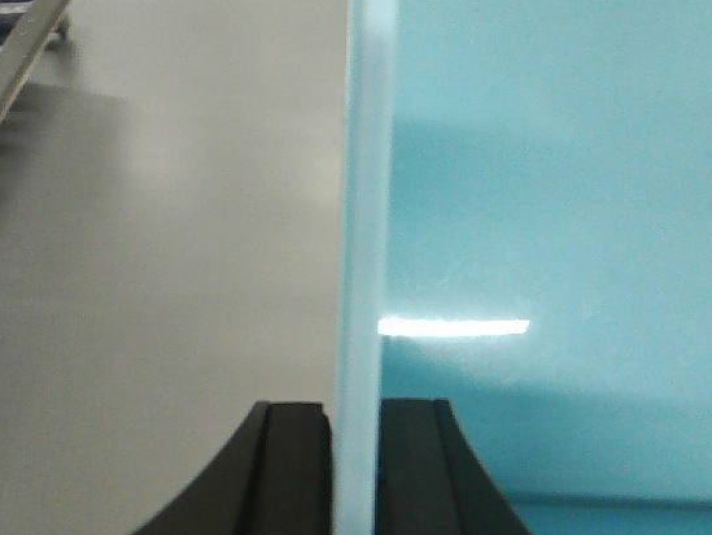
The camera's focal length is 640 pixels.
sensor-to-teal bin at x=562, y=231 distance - 22 centimeters
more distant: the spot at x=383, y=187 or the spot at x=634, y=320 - the spot at x=634, y=320
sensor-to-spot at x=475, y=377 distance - 24 centimeters
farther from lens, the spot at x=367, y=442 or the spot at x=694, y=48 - the spot at x=694, y=48
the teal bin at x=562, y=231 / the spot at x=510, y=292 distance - 3 centimeters
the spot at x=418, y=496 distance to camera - 8 centimeters
